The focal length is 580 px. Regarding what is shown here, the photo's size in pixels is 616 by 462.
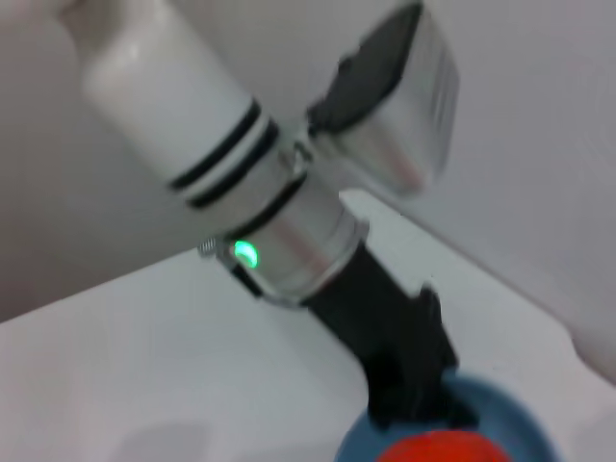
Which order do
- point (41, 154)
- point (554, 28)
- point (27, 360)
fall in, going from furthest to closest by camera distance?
point (41, 154) → point (27, 360) → point (554, 28)

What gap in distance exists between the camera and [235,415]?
51.8 centimetres

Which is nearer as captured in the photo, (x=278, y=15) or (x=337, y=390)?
(x=337, y=390)

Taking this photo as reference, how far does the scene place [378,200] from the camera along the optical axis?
777 millimetres

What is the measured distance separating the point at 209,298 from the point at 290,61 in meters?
0.317

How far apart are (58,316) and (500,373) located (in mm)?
495

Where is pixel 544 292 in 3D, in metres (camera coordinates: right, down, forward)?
(0.218, 0.057, 0.558)

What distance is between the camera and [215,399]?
536 millimetres

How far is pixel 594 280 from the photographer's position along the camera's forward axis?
0.496m

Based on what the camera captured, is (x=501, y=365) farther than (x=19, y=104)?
No

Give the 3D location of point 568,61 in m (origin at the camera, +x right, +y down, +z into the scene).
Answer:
(0.177, -0.120, 0.411)

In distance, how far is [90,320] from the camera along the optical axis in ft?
2.195

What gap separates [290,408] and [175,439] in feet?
0.334

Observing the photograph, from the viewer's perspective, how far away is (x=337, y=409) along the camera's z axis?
50.4 cm

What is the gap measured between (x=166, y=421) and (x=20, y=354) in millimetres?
221

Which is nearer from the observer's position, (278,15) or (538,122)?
(538,122)

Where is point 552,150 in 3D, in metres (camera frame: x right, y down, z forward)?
(0.188, -0.065, 0.464)

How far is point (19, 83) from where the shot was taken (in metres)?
0.795

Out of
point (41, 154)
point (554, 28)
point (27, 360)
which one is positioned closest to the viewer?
point (554, 28)

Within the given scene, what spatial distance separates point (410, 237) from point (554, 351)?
221mm

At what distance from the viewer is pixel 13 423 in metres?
0.555

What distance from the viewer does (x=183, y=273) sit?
713 millimetres

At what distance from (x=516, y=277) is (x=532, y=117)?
18.3 centimetres
